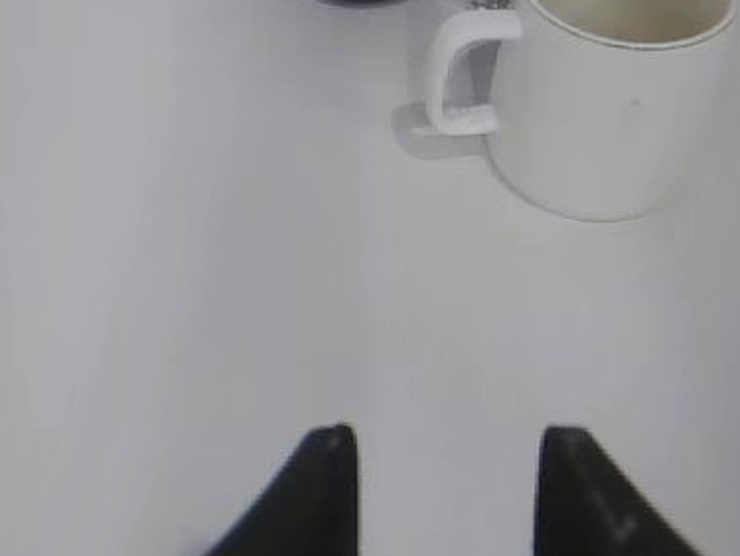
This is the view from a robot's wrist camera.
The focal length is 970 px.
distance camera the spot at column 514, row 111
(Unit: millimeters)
373 mm
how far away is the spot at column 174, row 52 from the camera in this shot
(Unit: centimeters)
45.1 cm
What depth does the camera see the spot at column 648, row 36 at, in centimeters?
40.0 cm
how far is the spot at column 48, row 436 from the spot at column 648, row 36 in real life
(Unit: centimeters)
27.9 cm
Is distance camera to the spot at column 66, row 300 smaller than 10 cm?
Nope
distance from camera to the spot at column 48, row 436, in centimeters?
32.3 cm
